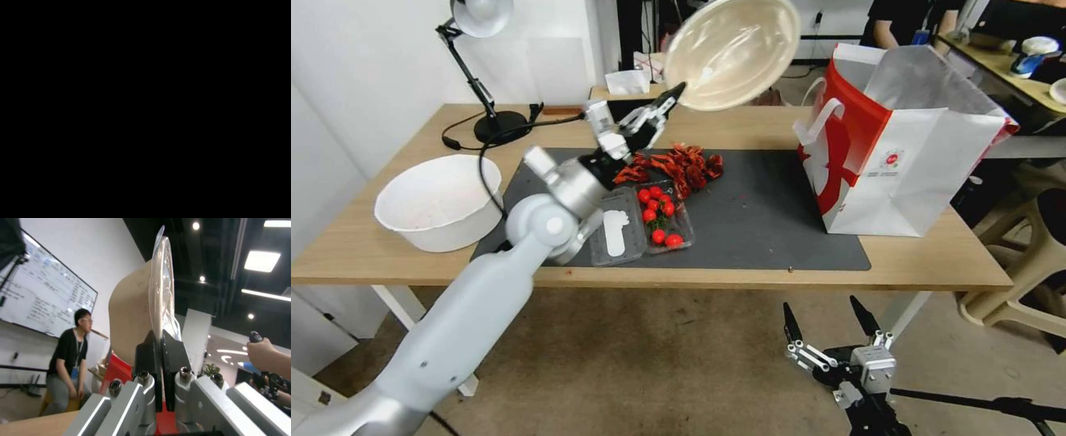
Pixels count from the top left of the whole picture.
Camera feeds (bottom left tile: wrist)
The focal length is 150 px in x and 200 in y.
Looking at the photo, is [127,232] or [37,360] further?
[127,232]

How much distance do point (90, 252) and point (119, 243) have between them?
0.882 metres

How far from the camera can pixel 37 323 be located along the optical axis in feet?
7.584

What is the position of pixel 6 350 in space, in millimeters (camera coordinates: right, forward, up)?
(-2105, 2209, -240)

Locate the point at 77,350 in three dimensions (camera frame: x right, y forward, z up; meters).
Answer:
(-0.936, 2.032, -0.226)

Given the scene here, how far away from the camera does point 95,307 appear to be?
3290 millimetres

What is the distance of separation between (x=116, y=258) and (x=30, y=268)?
1.864 metres

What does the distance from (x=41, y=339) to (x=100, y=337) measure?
3.923 ft

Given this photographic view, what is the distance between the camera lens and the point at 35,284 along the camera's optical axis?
2180 millimetres

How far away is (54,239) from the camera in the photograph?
2.370 m

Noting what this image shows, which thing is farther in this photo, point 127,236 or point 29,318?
point 127,236

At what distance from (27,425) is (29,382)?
2594 millimetres

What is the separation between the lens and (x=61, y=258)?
2508 mm

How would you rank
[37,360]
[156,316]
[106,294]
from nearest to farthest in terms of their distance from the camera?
[156,316] → [37,360] → [106,294]

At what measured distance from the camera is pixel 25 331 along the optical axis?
235.7 centimetres

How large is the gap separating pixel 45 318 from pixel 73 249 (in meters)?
1.039

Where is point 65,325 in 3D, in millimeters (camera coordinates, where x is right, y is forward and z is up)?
(-1475, 2719, 39)

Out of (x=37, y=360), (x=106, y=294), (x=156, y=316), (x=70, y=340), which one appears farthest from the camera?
(x=106, y=294)

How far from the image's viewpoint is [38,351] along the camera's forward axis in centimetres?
259.9

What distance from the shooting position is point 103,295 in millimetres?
3431

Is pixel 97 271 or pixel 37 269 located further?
pixel 97 271

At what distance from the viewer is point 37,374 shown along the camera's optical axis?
8.586 ft

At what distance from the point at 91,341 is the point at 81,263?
1261 mm
